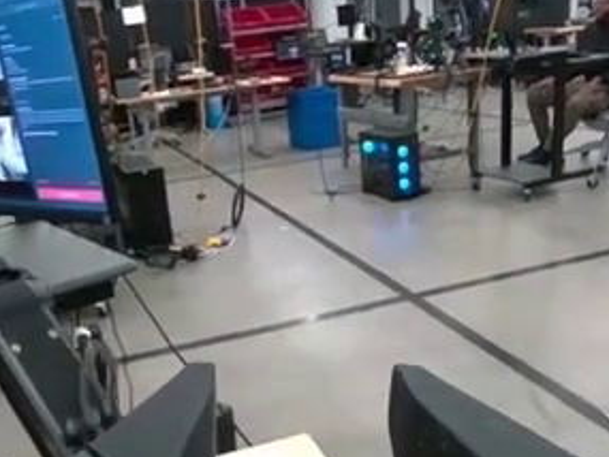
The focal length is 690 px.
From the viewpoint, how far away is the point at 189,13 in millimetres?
5990

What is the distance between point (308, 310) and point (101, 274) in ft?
7.809

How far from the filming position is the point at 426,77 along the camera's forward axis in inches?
215.65

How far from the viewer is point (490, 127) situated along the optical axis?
227.65 inches

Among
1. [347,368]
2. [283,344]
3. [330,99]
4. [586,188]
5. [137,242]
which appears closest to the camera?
[347,368]

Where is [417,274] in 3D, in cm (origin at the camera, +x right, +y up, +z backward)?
(60.9, -25.6, -386.5)

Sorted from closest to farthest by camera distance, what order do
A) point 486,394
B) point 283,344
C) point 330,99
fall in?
point 486,394, point 283,344, point 330,99

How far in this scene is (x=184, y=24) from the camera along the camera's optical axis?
5.997m

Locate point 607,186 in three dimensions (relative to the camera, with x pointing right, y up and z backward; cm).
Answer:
(217.0, 29.1, -523.9)

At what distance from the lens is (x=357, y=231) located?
4693 millimetres

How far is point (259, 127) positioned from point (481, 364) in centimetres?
425.6

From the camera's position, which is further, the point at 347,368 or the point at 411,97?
the point at 411,97

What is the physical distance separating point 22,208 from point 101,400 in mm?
830

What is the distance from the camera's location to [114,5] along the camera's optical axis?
5773 millimetres

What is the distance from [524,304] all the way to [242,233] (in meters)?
2.057

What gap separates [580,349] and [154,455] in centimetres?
315.4

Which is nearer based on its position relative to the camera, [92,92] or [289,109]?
[92,92]

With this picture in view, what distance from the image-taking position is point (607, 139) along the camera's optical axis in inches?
220.91

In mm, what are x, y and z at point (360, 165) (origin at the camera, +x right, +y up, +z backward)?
(471, 550, -6251)

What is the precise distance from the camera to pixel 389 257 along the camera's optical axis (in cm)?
415.7

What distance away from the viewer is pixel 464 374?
2.808 meters

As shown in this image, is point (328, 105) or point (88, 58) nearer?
point (88, 58)

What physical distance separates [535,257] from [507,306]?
0.708 m
